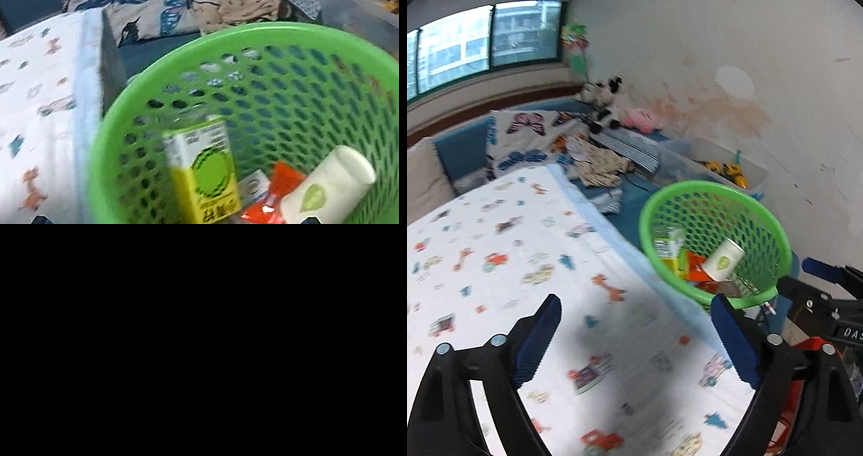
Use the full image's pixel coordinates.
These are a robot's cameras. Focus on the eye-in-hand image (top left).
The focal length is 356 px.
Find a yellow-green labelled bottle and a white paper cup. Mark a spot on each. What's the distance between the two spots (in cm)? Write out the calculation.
Yellow-green labelled bottle: at (205, 178), depth ≈ 33.2 cm
White paper cup: at (327, 189), depth ≈ 30.1 cm
Difference in the image plane ≈ 11.2 cm
Depth difference = 33.2 - 30.1 = 3.1 cm
Distance = √(difference in the image plane² + depth difference²) = √(11.2² + 3.1²) = 11.6 cm
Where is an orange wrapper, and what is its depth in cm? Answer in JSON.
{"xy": [268, 201], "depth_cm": 35.7}
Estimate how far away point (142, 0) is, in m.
1.102
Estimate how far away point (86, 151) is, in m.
0.320
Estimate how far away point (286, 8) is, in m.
0.974
